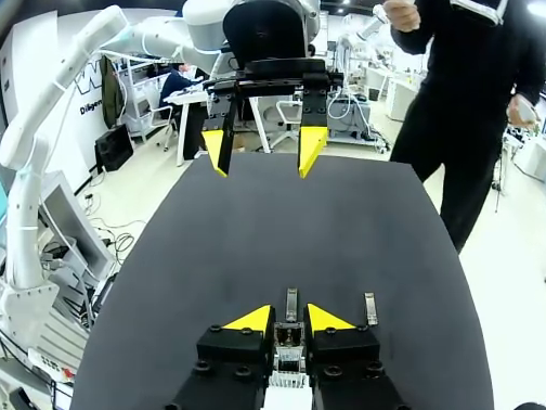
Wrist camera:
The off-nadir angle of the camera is 51 deg.
